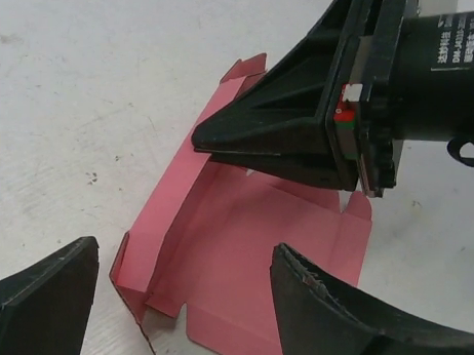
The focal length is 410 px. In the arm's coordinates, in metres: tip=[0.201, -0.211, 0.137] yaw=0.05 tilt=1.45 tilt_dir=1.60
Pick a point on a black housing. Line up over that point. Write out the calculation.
Black housing: at (460, 50)
Where the gripper would land: (162, 334)
Gap right in the picture ≈ 0.104 m
Gap up in the picture ≈ 0.072 m
Picture right, in the arm's axes = (cos(yaw), sin(yaw)) = (cos(0.05), sin(0.05)) = (0.999, 0.050)
Picture up, in the arm's axes = (-sin(yaw), cos(yaw)) = (-0.050, 0.999)
Move = gap right · picture right + gap up · picture up = 0.104 · (0.999, 0.050) + 0.072 · (-0.050, 0.999) = (0.100, 0.077) m
Target = tip + move = (0.201, -0.211) + (0.100, 0.077) = (0.301, -0.134) m
Length of the move = √(0.100² + 0.077²) = 0.126 m
Lined up already (within 0.02 m)? 0.126 ≥ 0.02, so no
